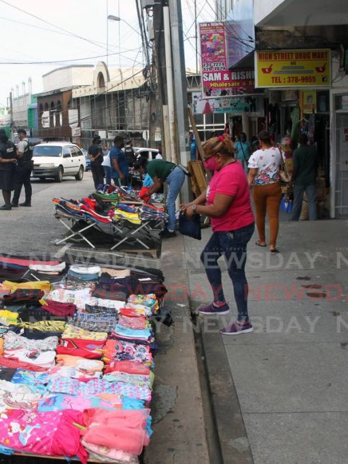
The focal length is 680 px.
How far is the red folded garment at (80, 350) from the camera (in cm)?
507.0
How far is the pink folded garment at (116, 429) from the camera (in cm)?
370.7
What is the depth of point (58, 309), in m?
5.961
